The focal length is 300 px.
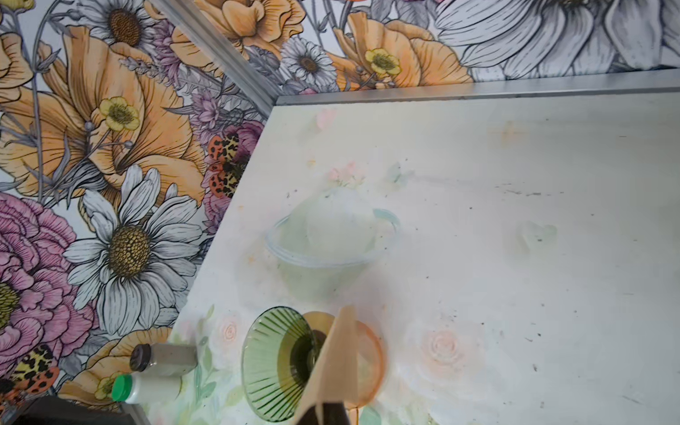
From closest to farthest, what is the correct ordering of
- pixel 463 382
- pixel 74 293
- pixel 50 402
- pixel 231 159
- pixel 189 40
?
pixel 50 402 < pixel 463 382 < pixel 74 293 < pixel 189 40 < pixel 231 159

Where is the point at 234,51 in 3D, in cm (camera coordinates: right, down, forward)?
(-24.1, -33.5, 68.2)

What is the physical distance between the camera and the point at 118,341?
24.03 inches

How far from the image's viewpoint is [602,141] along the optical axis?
357mm

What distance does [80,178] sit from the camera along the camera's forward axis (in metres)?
0.52

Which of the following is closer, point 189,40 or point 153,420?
point 153,420

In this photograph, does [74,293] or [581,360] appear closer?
[581,360]

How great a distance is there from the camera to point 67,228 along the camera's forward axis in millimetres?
517

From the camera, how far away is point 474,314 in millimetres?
351

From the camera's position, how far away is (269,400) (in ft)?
0.92

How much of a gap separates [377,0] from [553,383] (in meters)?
0.48

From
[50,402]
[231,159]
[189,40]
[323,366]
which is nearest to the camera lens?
[323,366]

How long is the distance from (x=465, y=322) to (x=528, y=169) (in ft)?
0.62

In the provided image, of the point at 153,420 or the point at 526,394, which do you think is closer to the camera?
the point at 526,394

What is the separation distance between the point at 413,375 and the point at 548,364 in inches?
5.40

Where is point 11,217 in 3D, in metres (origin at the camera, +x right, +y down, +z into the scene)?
(-0.542, 0.007, 0.459)

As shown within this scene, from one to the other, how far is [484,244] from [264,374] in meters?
0.29

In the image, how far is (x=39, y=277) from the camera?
496 mm

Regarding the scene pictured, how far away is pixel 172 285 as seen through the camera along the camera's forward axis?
684mm

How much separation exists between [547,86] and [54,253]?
823 millimetres

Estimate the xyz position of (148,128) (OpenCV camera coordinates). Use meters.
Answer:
(-0.393, -0.158, 0.598)

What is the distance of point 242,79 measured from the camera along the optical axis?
72.8 centimetres

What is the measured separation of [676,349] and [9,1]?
34.90 inches
